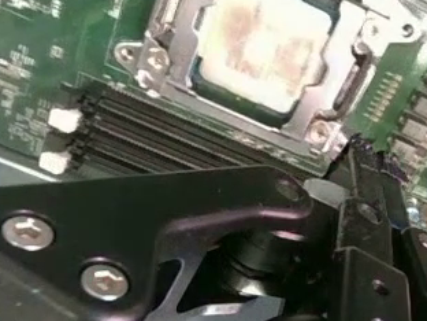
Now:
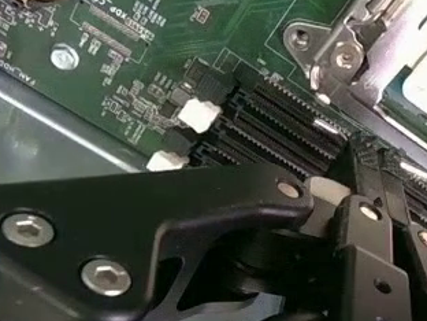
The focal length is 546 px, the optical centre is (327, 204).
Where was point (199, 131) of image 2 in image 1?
[68, 131]
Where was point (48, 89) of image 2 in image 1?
out of view
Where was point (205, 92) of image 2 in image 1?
[64, 102]
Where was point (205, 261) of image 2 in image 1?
on the gripper
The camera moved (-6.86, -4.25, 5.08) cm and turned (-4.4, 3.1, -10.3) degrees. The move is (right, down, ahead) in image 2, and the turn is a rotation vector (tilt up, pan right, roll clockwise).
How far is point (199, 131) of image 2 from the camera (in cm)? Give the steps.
Match in image 1: (68, 131)
Lens distortion: small
With the camera's turn undone = (68, 131) rotated by (4.4, -3.1, 10.3) degrees = (48, 35)
Shift in x = 48 - 199 = -151 px
Pixels from centre = 48 - 327 = -279 px
Depth = (focal length × move right - pixels from centre × move ahead) / shift = (546 × (-6.86) - (-279) × 5.08) / (-151) = (-3745.56 - (-1417.32)) / (-151) = -2328.24 / (-151) = 15.4 cm
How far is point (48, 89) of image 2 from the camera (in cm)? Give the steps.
Match in image 1: out of view, so can't triangulate
Estimated depth ≈ 16.4 cm
